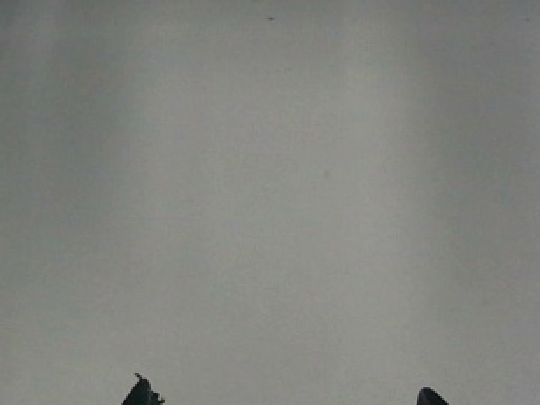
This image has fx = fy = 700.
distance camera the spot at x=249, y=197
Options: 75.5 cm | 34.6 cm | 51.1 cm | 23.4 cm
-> 34.6 cm
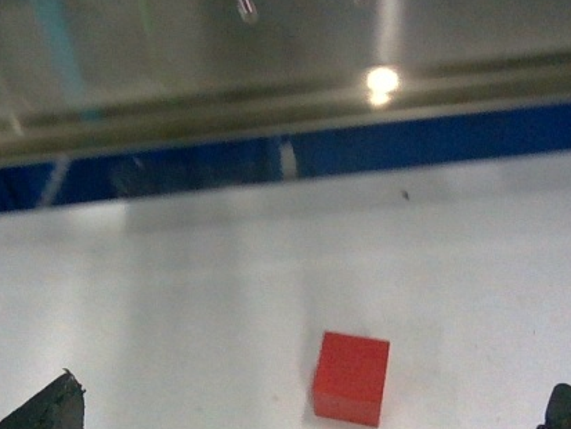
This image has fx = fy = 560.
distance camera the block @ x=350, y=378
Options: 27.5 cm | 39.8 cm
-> 27.5 cm
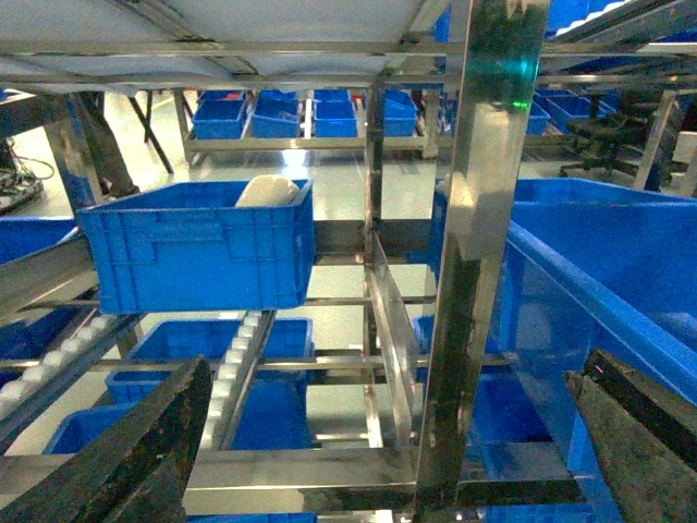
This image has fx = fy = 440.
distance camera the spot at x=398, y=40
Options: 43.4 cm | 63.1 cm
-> 43.4 cm
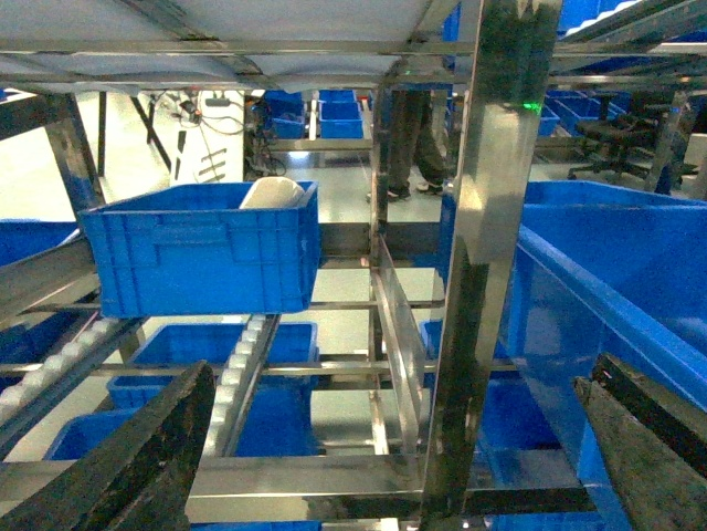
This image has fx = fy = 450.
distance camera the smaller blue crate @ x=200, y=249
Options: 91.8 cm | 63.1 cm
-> 63.1 cm
